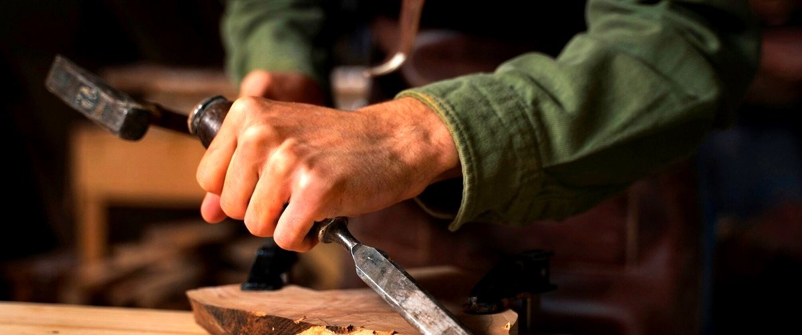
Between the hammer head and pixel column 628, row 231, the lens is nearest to the hammer head.
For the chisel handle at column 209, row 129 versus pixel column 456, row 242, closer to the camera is the chisel handle at column 209, row 129.
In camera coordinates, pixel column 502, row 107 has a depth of 27.1 in.
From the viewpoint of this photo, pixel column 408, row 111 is 26.9 in away.
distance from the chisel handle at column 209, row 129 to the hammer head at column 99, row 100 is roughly 4.5 in
